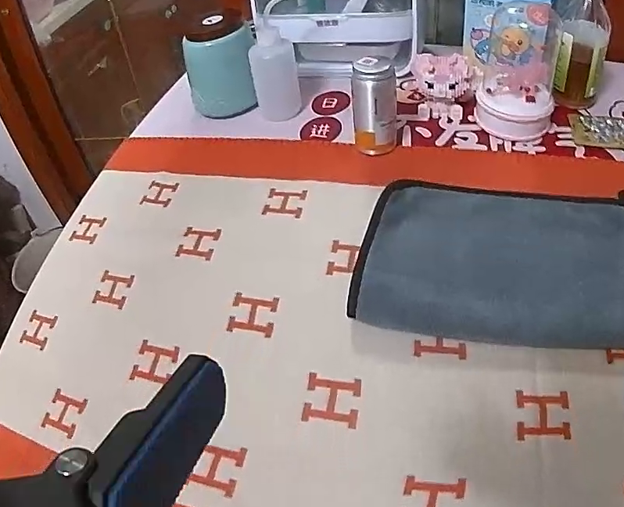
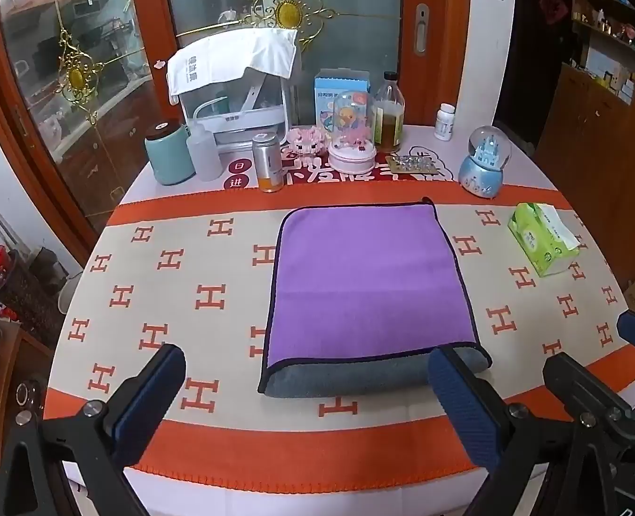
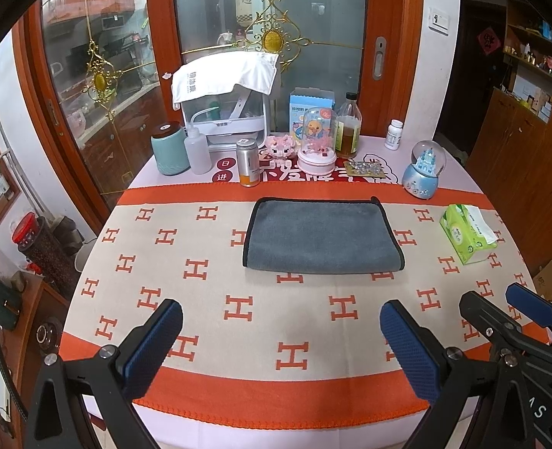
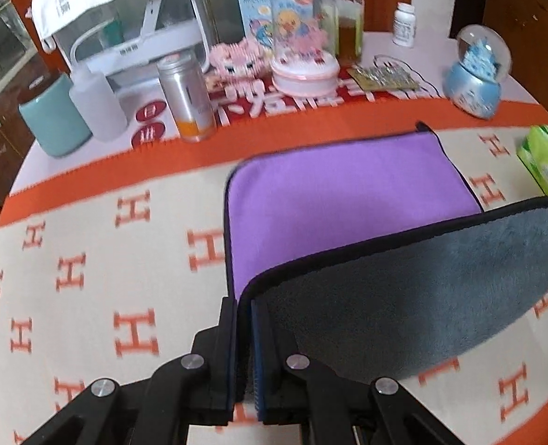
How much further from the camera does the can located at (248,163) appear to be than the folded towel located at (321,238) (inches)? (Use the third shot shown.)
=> 3.4 in
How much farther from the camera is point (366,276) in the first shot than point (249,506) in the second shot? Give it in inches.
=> 7.9 in
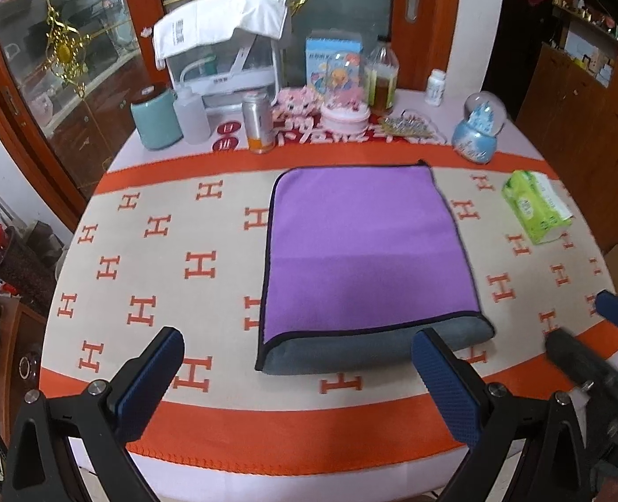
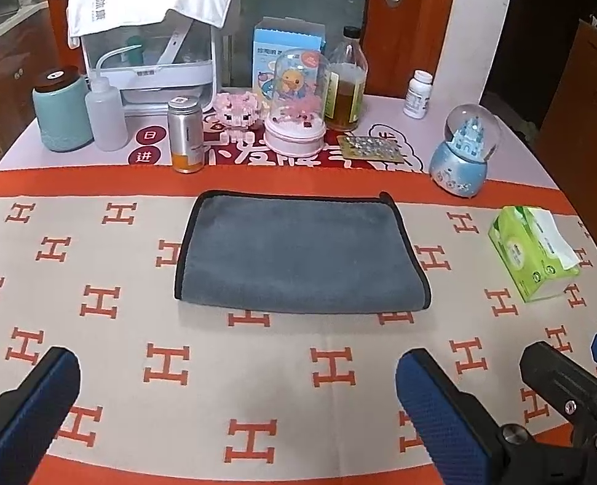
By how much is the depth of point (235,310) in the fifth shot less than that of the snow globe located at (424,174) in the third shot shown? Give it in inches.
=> 7.0 in
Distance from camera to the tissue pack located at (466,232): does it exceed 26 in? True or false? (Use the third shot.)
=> false
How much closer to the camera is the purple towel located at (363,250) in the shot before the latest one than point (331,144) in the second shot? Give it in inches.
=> 9.0 in
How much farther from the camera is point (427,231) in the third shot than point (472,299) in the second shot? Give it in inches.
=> 2.9 in
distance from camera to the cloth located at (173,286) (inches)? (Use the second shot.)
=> 16.8 in
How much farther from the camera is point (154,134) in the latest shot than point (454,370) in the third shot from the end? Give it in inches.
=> 17.3 in
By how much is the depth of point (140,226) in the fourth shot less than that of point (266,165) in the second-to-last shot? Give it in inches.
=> 7.0 in
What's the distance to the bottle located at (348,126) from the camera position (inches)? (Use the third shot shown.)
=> 23.6 in
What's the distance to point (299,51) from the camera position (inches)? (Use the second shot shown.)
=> 24.2 in
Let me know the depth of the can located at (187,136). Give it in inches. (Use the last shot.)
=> 20.6 in
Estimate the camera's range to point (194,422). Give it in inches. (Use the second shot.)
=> 11.5 in
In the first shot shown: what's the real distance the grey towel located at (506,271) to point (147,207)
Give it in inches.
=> 16.9 in
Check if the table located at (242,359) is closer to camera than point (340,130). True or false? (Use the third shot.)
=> true
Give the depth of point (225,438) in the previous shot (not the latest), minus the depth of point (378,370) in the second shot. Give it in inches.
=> -3.3 in
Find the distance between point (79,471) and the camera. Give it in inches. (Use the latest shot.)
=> 10.5 in
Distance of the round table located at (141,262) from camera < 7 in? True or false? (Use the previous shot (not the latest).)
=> false
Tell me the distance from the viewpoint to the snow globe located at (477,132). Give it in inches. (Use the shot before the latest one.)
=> 17.4 in
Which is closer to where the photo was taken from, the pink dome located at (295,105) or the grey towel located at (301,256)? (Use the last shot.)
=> the grey towel
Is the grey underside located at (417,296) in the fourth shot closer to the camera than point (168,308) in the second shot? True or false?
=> true
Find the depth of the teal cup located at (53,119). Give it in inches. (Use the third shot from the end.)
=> 12.9 in
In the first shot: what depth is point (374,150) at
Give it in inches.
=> 22.7 in
